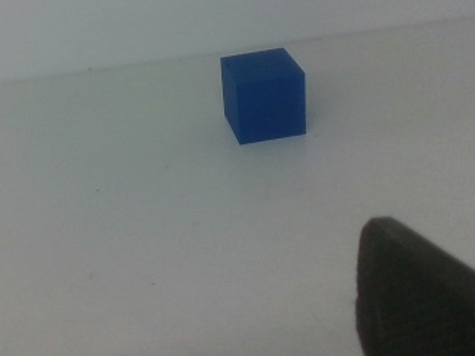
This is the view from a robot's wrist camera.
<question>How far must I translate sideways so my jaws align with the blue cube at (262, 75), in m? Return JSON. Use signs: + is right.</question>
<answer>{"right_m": 0.08}</answer>
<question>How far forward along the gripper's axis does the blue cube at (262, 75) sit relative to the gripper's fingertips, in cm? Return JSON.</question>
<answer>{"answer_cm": 35}</answer>
